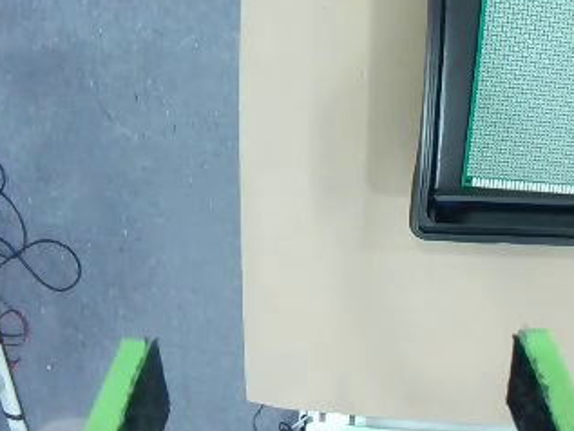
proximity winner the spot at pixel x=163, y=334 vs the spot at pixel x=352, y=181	spot at pixel x=352, y=181
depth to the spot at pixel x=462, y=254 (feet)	1.3
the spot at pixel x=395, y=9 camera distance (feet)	1.1
